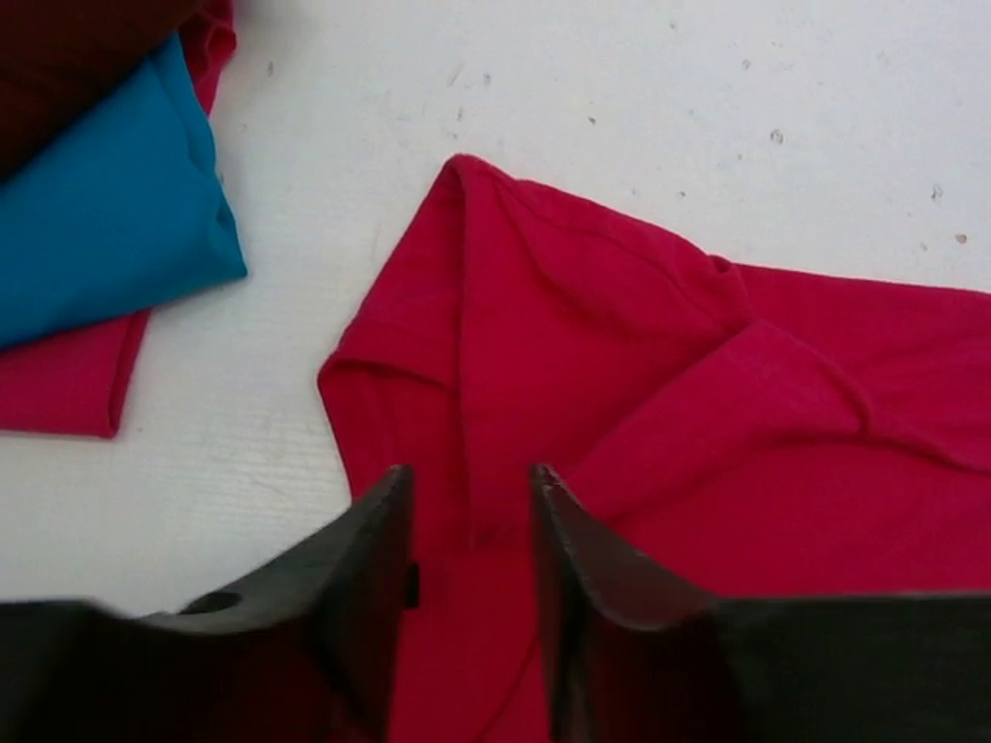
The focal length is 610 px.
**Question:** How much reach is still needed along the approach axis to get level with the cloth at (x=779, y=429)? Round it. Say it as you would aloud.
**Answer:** seven centimetres

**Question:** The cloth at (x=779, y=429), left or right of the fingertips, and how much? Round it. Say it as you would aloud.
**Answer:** right: twelve centimetres

